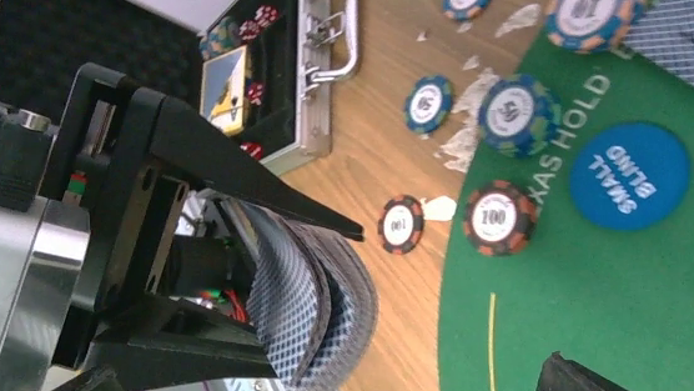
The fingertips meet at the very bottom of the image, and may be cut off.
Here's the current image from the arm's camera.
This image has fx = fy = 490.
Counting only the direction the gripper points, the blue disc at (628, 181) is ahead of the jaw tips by 12.9 cm.
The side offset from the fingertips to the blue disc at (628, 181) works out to 13.0 cm right.
